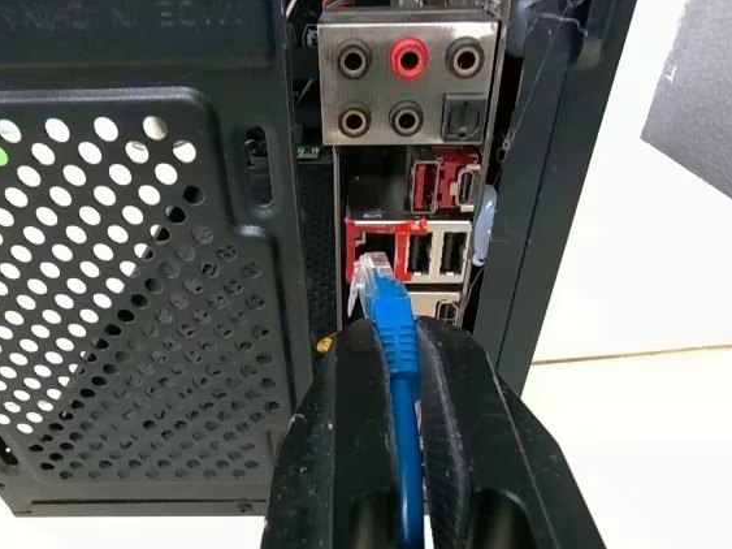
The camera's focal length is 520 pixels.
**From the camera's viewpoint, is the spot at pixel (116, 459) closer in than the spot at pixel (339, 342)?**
No.

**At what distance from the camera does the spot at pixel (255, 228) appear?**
About 13.3 cm.

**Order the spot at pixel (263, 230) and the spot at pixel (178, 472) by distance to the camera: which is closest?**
The spot at pixel (263, 230).

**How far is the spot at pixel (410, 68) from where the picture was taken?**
About 11.6 cm.

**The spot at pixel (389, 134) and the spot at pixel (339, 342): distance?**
About 6.1 cm.

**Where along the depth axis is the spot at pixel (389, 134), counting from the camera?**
About 12.3 cm.

